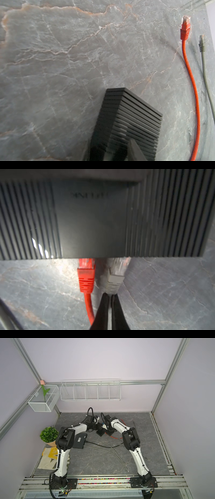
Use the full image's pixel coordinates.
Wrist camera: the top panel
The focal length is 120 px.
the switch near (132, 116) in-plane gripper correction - 24 mm to the right / 17 mm up
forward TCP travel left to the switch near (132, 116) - 17 mm
